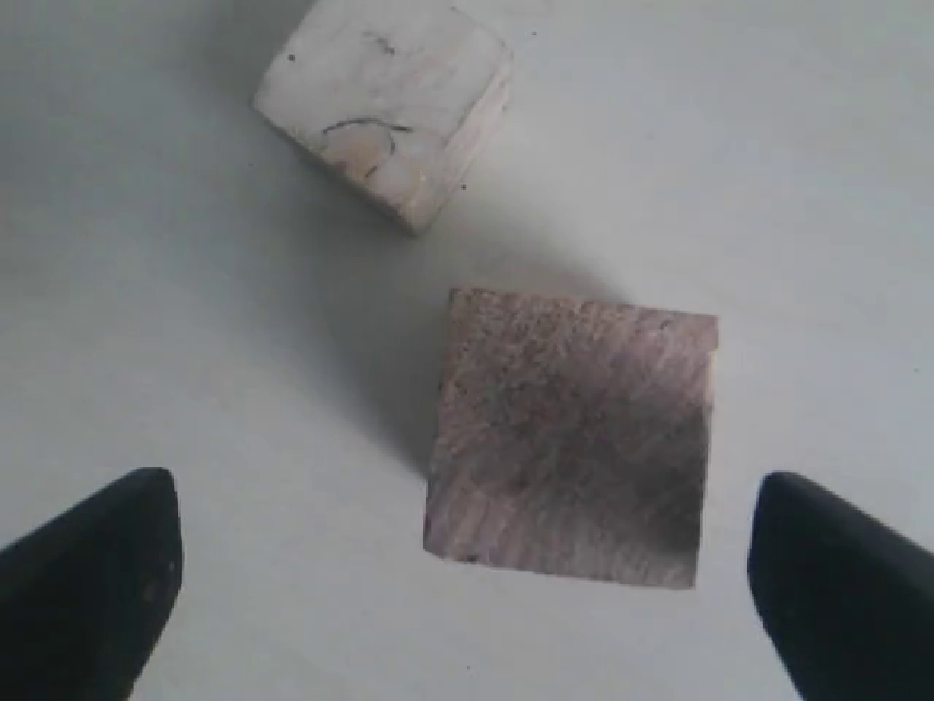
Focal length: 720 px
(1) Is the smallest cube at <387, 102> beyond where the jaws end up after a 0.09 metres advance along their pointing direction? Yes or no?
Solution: No.
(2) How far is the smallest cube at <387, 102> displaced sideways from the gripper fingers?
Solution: Left: 1.7 centimetres.
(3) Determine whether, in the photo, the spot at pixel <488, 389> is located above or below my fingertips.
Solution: Above.
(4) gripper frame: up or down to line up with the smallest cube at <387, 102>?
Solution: Up.
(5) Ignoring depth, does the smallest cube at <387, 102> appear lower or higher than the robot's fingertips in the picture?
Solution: Higher.
